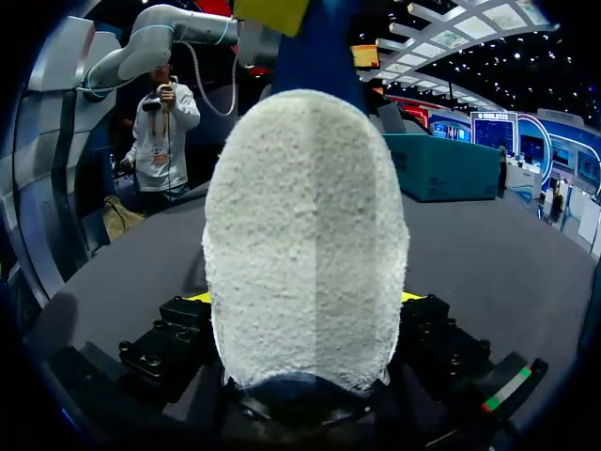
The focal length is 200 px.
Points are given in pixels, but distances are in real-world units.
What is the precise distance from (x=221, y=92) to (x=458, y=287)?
2997mm

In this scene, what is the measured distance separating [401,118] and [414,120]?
2299 mm

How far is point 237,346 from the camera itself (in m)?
0.048

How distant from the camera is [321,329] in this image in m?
0.045

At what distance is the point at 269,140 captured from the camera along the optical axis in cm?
5.0

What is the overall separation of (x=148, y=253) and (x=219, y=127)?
8.484ft

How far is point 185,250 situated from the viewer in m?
0.231

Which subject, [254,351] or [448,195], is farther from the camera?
[448,195]

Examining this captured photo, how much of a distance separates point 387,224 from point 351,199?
0.50 inches

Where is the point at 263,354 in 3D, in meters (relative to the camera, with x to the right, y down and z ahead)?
(-0.012, 0.039, 0.045)

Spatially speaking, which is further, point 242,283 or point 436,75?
point 436,75

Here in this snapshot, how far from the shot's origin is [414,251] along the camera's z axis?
207 millimetres

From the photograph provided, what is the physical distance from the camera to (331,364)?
0.044 meters

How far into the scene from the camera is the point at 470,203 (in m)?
0.346

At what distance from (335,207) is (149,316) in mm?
185

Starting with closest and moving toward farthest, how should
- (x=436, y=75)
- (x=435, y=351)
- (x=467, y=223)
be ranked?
(x=435, y=351) < (x=467, y=223) < (x=436, y=75)

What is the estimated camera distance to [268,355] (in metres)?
0.045

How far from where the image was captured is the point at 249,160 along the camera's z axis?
50 mm

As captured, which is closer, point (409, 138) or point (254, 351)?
point (254, 351)

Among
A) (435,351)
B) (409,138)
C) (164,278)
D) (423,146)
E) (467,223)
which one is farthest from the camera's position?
(409,138)

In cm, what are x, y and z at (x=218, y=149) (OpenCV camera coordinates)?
(-115.1, -88.9, 238.1)

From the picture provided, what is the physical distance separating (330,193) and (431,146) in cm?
38.7

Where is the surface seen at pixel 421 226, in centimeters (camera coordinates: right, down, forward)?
(17.5, 1.6, 26.3)
